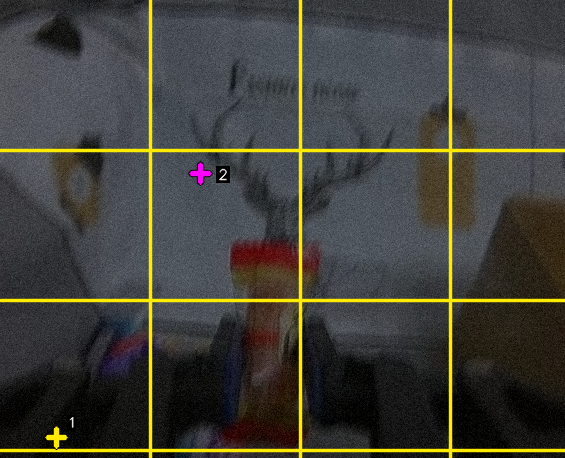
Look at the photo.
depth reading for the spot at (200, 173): 47.2 centimeters
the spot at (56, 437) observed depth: 7.3 centimeters
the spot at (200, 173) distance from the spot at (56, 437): 40.9 centimeters
